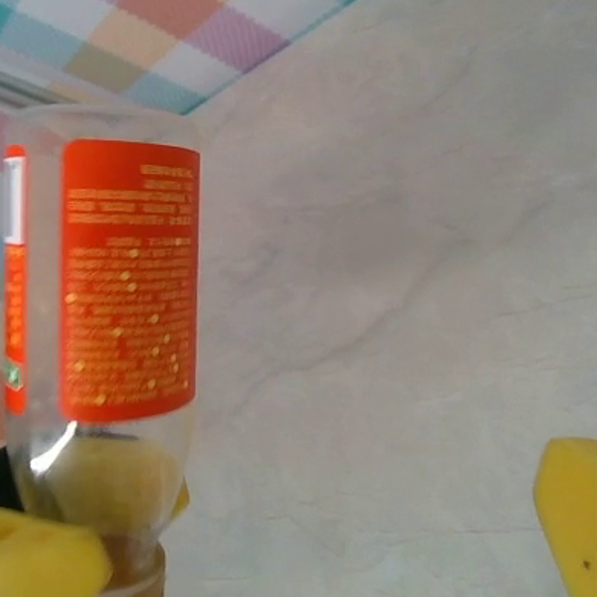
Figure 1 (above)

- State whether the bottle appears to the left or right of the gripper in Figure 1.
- Left
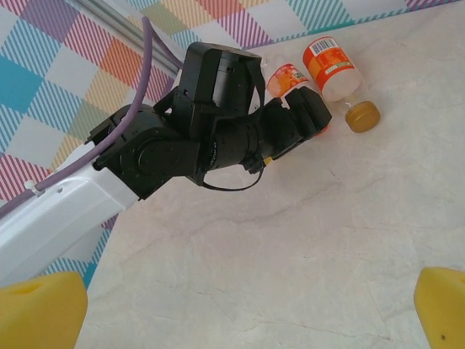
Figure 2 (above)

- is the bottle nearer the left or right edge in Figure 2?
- Right
